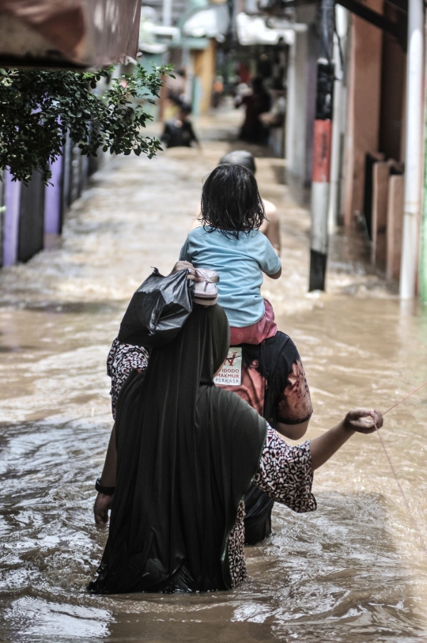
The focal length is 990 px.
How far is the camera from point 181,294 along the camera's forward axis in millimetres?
3424

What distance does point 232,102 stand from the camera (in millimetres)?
45844

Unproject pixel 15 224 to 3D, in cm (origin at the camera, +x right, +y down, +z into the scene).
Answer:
(-230, -113, 1149)

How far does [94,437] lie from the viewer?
5977mm

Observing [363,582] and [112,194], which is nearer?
[363,582]

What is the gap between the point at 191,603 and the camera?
11.7ft

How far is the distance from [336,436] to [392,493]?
1879 millimetres

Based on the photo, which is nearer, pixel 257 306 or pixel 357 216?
pixel 257 306

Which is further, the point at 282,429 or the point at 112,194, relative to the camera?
the point at 112,194

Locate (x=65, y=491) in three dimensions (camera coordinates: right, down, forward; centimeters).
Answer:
(-76, 87, 508)

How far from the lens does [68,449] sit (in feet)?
18.8

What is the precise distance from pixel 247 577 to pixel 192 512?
1.67 feet

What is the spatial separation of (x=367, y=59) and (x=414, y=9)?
491 cm

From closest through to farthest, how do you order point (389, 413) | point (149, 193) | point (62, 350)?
point (389, 413), point (62, 350), point (149, 193)

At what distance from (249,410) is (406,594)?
104cm

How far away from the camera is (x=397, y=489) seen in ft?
17.0

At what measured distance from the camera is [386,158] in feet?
47.1

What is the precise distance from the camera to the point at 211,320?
3504mm

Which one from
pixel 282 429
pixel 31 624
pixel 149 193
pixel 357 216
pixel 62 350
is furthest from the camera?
pixel 149 193

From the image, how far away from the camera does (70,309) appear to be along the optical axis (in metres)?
9.76

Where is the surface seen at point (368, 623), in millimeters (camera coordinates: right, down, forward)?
(563, 1100, 3598)

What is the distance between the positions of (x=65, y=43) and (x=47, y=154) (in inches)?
78.7

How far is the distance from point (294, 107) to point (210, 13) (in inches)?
493
